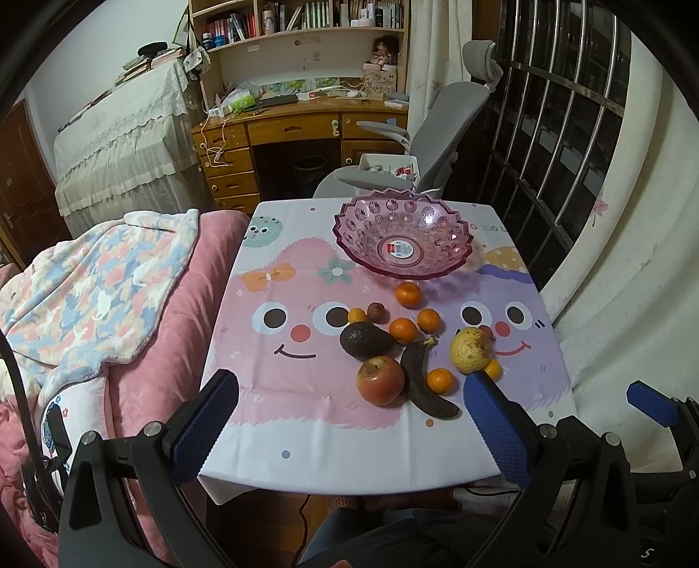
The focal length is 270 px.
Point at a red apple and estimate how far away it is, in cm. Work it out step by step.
Position in the image: (380, 380)
Edge pixels: (370, 403), (391, 357)
Size in pixels = √((391 − 370)² + (403 − 357)²) = 51 px
True size ≈ 7.0 cm
Distance from the camera = focal length × true size ÷ size in pixels = 270 × 7.0 ÷ 51 = 37.1 cm
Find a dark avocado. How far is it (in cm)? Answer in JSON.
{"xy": [366, 341], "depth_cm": 38.3}
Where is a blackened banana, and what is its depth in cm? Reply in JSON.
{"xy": [424, 382], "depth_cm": 36.5}
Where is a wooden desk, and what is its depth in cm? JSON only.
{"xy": [297, 127], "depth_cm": 115.2}
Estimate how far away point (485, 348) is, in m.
0.368
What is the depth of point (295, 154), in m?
1.687
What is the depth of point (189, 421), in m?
0.073
